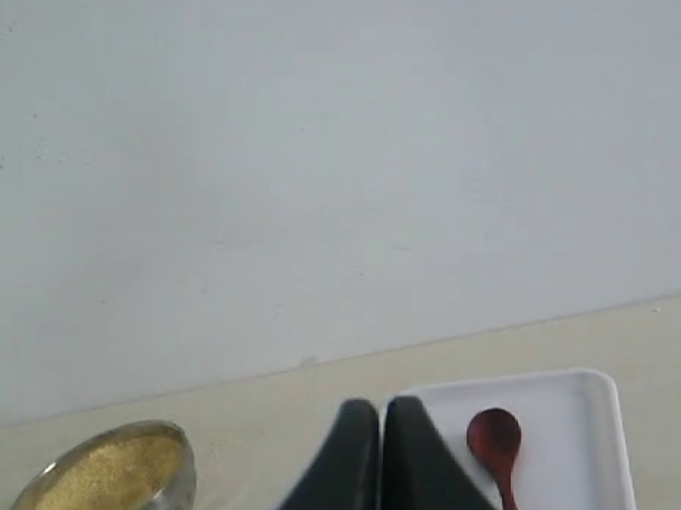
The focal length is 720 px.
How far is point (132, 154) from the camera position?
0.684 metres

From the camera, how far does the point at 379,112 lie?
0.633m

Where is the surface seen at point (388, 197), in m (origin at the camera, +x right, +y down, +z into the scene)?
(0.044, -0.054, 0.668)

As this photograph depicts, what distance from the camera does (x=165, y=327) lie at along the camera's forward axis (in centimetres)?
76.6

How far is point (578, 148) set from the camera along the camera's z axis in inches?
24.50

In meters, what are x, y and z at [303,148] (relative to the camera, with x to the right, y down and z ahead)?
(-0.034, -0.096, 0.659)

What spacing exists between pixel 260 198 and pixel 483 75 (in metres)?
0.234

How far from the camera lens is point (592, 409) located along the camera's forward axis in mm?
565

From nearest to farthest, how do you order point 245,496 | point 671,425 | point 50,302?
1. point 671,425
2. point 245,496
3. point 50,302

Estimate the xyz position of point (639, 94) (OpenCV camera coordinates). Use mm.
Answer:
(250, -135, 595)

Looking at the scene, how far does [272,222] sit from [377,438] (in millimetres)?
603

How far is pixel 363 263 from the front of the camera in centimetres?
70.2

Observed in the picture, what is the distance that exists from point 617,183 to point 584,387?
18.4 cm

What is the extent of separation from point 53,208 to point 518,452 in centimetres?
48.8

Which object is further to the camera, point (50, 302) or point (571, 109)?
point (50, 302)

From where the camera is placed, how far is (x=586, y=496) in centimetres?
48.5

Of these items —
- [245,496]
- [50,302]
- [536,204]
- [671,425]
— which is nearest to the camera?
[671,425]

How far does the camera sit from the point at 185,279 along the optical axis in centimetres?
73.7

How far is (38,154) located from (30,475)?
0.309 meters

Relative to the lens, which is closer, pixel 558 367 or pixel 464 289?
pixel 558 367

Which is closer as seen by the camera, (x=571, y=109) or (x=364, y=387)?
(x=571, y=109)

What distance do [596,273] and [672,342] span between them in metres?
0.094

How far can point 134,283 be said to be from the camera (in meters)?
0.747
